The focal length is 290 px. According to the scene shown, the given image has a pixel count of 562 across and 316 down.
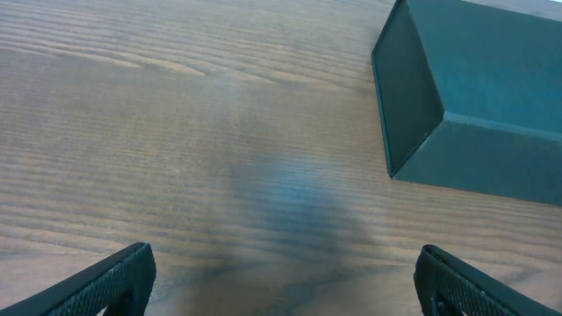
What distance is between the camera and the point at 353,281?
19.7cm

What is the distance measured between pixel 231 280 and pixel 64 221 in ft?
0.39

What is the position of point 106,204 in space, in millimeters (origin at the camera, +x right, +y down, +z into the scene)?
(-125, 33, 199)

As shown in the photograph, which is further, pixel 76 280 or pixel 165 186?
pixel 165 186

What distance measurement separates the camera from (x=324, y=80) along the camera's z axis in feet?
1.03

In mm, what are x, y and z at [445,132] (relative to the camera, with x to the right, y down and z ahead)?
(112, -18, 197)

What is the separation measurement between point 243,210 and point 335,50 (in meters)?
0.24

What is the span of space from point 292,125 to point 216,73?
99mm

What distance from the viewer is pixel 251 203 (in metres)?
0.22

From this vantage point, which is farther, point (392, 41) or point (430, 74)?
point (392, 41)

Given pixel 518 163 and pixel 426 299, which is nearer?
pixel 426 299

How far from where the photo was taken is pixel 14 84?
24.5cm

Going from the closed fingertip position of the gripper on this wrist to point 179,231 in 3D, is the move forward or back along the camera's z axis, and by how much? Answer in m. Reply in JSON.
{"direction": "forward", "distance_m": 0.102}

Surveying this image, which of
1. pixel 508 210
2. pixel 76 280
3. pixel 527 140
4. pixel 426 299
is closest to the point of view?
pixel 76 280

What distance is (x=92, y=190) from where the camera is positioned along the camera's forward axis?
0.669 ft

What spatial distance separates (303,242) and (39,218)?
17.9 centimetres

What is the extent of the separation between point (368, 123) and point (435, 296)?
0.730ft

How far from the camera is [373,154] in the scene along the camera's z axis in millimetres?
265

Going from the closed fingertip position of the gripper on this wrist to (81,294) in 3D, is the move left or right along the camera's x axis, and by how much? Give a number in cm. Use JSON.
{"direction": "left", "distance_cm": 4.5}

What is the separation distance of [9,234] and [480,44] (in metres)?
0.38

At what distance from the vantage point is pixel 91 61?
0.903ft

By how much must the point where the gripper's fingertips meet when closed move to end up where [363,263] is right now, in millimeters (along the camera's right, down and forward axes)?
(59, 43, 111)

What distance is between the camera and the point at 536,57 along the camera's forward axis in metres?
0.25

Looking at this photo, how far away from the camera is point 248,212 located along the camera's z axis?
214 millimetres

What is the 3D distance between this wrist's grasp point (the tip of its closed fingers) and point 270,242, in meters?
0.11

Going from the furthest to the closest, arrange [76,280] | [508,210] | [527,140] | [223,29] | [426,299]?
1. [223,29]
2. [508,210]
3. [527,140]
4. [426,299]
5. [76,280]

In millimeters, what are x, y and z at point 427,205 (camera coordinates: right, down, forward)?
(123, 41, 243)
